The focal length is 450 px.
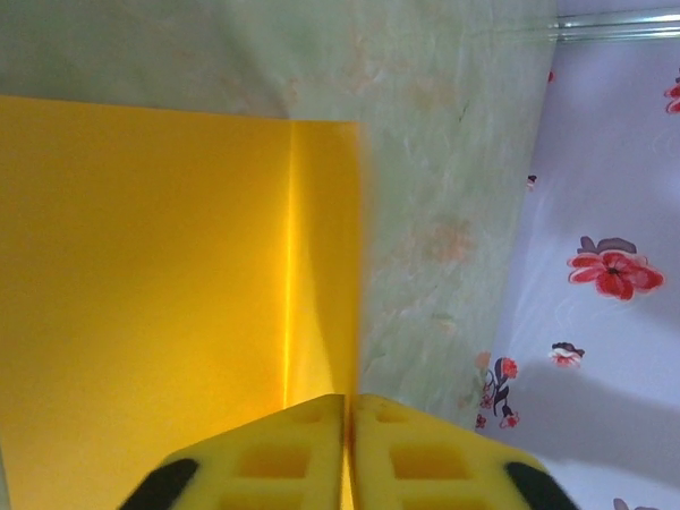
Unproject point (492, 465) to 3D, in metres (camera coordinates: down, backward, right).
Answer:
(0.030, -0.063, 0.022)

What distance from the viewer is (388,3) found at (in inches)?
7.95

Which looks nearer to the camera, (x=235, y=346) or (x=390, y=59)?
(x=235, y=346)

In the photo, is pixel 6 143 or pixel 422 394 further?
pixel 422 394

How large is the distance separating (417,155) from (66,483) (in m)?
0.224

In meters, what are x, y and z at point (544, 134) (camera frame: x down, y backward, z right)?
(-0.193, -0.701, 0.327)

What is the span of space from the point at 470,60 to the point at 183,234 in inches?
11.03

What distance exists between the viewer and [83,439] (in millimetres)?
108

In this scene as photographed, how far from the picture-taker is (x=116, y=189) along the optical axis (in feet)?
0.342

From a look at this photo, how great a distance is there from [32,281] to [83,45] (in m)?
0.051

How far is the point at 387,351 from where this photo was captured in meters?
0.278

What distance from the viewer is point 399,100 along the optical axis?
0.758ft

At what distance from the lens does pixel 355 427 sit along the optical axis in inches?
2.97

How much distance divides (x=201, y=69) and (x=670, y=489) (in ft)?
2.403

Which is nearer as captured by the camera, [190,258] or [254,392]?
[190,258]

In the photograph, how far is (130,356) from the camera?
11.5 cm

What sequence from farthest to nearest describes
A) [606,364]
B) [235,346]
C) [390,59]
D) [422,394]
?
[606,364] > [422,394] > [390,59] > [235,346]

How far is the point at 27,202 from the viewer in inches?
3.50

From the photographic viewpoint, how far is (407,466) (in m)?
0.072

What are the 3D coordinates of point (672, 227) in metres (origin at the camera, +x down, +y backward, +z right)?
(-0.038, -0.600, 0.457)

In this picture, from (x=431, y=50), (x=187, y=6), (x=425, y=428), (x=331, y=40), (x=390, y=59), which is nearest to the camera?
(x=425, y=428)

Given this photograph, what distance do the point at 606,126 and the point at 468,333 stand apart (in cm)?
42.0

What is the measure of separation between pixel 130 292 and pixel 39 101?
0.047 metres
